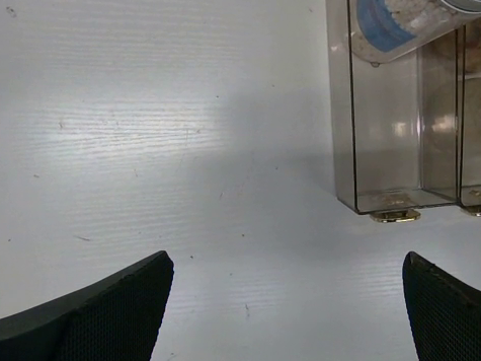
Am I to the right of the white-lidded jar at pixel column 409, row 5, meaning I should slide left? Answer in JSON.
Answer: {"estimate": false}
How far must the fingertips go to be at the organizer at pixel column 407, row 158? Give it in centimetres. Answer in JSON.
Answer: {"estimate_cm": 23.1}
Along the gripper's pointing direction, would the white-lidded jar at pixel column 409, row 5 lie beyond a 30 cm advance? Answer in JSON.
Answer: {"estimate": false}
